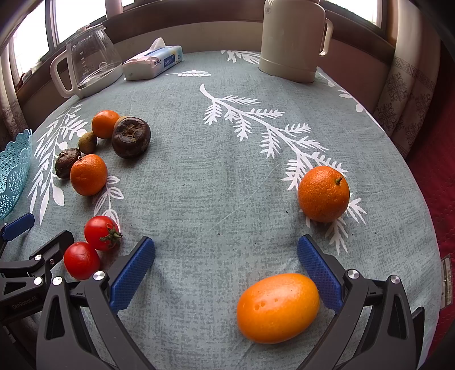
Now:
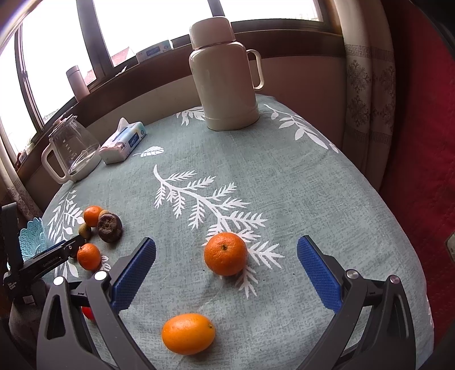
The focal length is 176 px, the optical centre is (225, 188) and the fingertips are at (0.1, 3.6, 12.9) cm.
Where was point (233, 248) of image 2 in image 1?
[345, 185]
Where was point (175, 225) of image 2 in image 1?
[240, 149]
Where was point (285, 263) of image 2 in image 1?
[368, 220]
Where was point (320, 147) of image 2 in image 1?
[378, 127]
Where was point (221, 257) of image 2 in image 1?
[336, 193]
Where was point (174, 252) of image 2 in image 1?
[241, 181]
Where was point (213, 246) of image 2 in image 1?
[326, 178]
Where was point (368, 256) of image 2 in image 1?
[420, 233]
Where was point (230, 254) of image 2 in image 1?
[344, 191]
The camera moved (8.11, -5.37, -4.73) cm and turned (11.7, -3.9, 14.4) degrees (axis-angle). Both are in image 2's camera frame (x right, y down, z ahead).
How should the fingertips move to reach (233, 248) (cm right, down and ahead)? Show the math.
In image 1: (345, 185)
Lens distortion: too large to triangulate
Estimated depth ≈ 14.2 cm
Right of the camera ≈ 0.6 cm
Down from the camera ≈ 5.1 cm
From the fingertips = (right, down, depth) − fingertips = (0.6, 5.1, 14.2) − (0.1, 3.6, 12.9) = (0.5, 1.5, 1.3) cm
Between the fingers? maybe
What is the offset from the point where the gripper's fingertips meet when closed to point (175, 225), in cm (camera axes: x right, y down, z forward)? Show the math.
In image 1: (240, 149)
Lens distortion: small
Corrected for the turn = (240, 149) rotated by (-11.7, 3.9, -14.4) degrees = (246, 181)
Parallax in x = 246 − 175 = 71 px
Pixels from centre = 246 − 225 = 21 px
Depth = (focal length × move right − pixels from centre × move ahead) / parallax = (176 × 8.11 − 21 × (-4.73)) / 71 = (1427.36 − (-99.33)) / 71 = 1526.69 / 71 = 21.5 cm
Right of the camera ≈ -6.4 cm
Down from the camera ≈ 4.8 cm
From the fingertips = (right, down, depth) − fingertips = (-6.4, 4.8, 21.5) − (0.1, 3.6, 12.9) = (-6.5, 1.2, 8.6) cm
Between the fingers? no
